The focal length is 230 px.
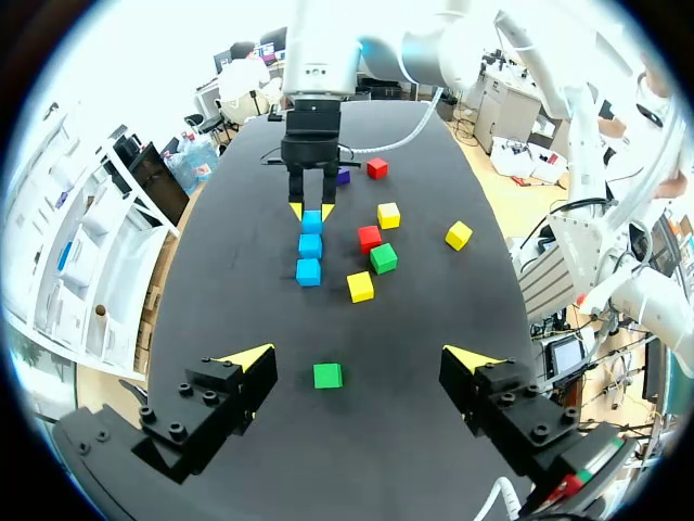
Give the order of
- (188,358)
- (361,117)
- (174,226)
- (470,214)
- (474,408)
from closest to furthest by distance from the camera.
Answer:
(474,408), (188,358), (470,214), (361,117), (174,226)

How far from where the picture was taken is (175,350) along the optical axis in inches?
11.61

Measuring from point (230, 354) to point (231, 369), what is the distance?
0.954ft

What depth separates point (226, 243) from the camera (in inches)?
15.49

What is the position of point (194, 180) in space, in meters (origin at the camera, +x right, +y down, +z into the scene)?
(-1.528, -0.800, 1.638)

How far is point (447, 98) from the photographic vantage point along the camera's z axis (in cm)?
184.6

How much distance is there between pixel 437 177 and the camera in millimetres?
447

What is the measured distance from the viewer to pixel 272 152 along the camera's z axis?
529 millimetres

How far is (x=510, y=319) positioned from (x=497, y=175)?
1801mm

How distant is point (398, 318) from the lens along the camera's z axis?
314mm

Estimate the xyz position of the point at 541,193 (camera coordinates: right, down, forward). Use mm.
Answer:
(1655, -647, 1474)

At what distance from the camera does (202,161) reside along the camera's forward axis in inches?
61.55

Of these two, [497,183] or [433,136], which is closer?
[433,136]

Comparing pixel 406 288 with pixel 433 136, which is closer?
pixel 406 288

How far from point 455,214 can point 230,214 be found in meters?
0.462

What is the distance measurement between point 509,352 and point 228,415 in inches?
14.10

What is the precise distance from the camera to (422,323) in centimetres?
30.8

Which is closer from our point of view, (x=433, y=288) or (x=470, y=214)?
(x=433, y=288)

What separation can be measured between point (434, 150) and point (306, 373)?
1.816ft

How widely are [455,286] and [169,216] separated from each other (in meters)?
2.047

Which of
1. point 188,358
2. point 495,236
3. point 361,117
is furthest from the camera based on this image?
point 361,117

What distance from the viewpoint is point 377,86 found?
2020 mm

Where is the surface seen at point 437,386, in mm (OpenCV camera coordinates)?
(108, 163, 263)
